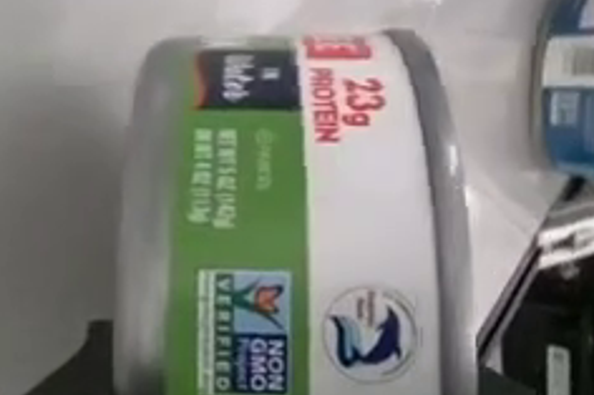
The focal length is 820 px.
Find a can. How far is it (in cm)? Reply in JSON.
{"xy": [293, 356], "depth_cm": 7.4}
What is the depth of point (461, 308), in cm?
7.6
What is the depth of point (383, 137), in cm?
8.2
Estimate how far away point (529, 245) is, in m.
0.36
